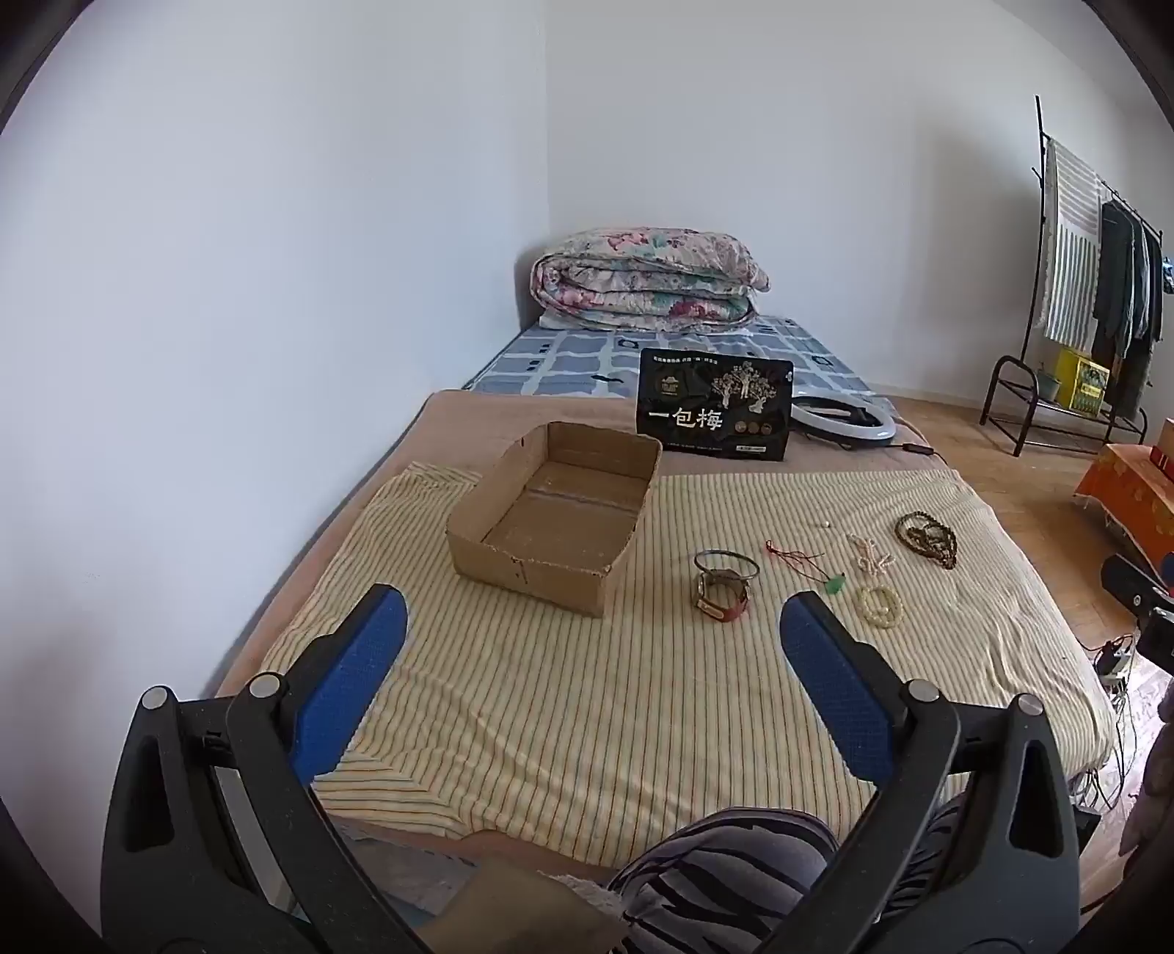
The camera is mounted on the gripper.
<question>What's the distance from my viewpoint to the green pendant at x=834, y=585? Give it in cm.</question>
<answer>41.8 centimetres, roughly.</answer>
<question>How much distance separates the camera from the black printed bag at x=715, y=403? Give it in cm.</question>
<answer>Around 65.3 centimetres.</answer>
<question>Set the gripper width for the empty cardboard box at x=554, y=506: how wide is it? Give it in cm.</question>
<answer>Around 18.4 centimetres across.</answer>
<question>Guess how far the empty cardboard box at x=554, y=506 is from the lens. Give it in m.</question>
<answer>That's 0.547 metres.</answer>
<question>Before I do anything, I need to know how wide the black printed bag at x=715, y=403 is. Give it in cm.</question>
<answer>15.1 centimetres</answer>
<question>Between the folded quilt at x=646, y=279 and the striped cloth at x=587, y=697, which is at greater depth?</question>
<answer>Farther: the folded quilt</answer>
